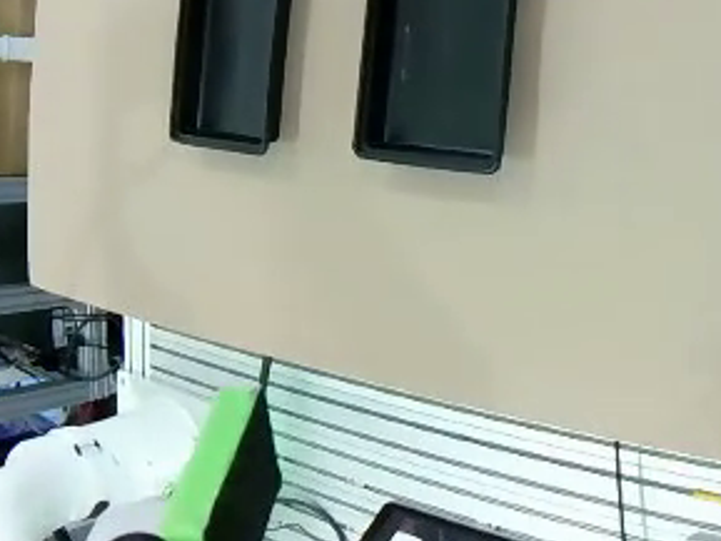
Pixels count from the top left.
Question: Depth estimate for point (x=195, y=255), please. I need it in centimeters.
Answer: Its depth is about 91.9 centimeters.

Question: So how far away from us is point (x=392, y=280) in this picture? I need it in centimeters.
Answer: Looks like 76.1 centimeters.

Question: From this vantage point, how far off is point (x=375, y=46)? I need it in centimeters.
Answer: Approximately 71.5 centimeters.

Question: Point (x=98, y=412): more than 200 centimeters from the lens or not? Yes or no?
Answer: Yes.

